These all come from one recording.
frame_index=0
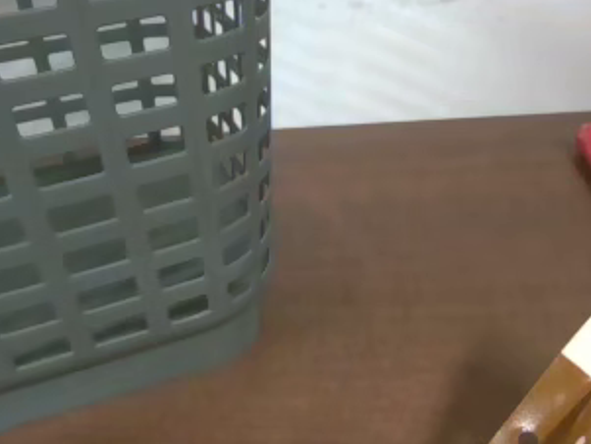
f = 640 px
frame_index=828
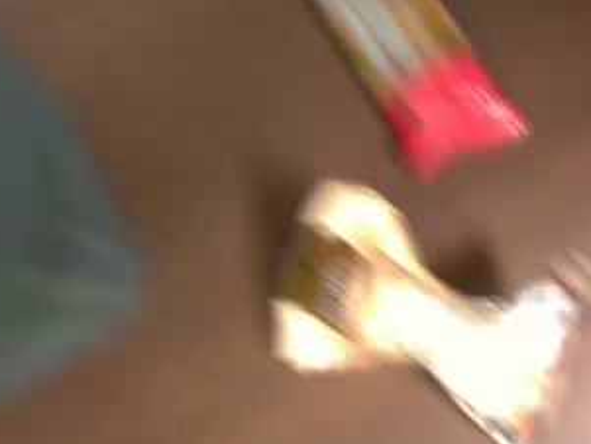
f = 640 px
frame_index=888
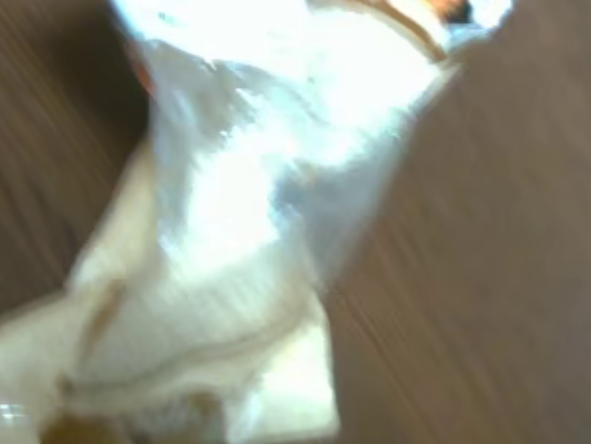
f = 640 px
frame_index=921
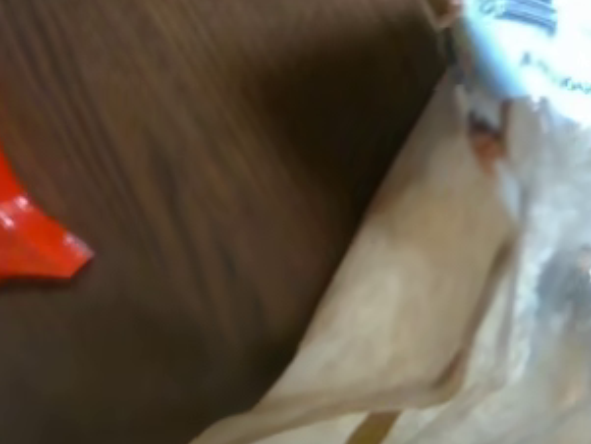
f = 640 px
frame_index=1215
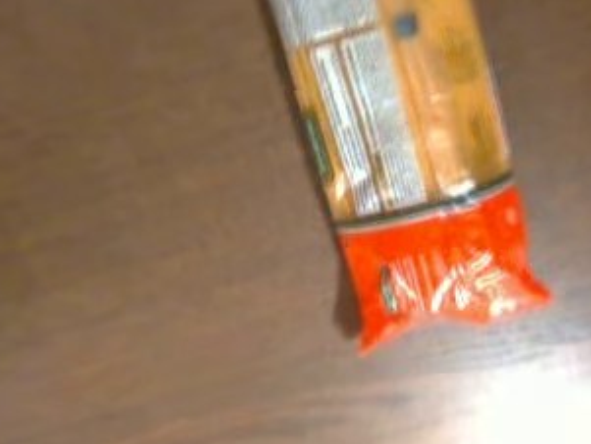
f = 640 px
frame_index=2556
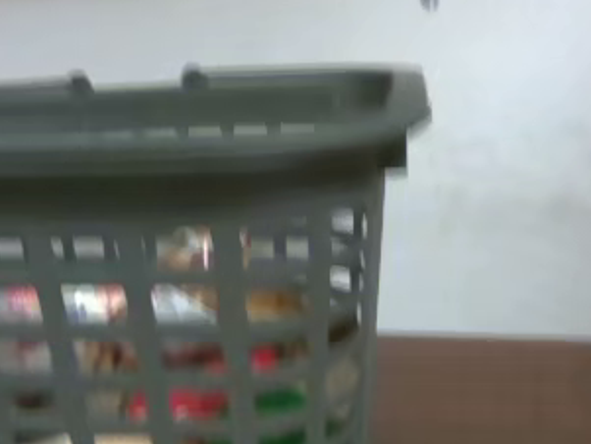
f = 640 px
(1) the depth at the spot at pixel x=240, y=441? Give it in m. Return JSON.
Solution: {"answer_m": 0.272}
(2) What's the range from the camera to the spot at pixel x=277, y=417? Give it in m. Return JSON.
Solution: {"answer_m": 0.271}
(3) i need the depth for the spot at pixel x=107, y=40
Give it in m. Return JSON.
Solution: {"answer_m": 0.632}
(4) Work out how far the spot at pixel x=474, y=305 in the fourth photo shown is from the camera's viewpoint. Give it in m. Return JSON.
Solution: {"answer_m": 0.122}
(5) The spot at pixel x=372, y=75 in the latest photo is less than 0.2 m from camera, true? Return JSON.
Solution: {"answer": false}
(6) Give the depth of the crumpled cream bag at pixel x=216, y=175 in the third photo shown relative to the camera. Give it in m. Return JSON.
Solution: {"answer_m": 0.151}
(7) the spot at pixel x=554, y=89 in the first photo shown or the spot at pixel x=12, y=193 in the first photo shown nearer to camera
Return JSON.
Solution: {"answer": "spot at pixel x=12, y=193 in the first photo shown"}
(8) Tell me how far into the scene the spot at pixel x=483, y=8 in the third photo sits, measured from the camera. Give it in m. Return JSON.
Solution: {"answer_m": 0.200}
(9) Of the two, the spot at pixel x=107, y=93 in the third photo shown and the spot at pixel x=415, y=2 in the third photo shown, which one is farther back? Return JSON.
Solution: {"answer": "spot at pixel x=107, y=93 in the third photo shown"}
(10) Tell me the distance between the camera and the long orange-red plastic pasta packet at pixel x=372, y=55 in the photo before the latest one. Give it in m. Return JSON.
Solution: {"answer_m": 0.257}
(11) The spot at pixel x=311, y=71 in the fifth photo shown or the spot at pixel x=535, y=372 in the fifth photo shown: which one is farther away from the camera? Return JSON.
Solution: {"answer": "spot at pixel x=535, y=372 in the fifth photo shown"}
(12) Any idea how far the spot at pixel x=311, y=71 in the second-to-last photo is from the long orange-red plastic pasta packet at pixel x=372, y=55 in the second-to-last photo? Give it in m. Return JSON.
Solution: {"answer_m": 0.027}
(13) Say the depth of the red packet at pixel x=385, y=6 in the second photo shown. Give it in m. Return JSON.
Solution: {"answer_m": 0.498}
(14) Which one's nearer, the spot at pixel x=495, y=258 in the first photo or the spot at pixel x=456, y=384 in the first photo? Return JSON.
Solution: {"answer": "spot at pixel x=456, y=384 in the first photo"}
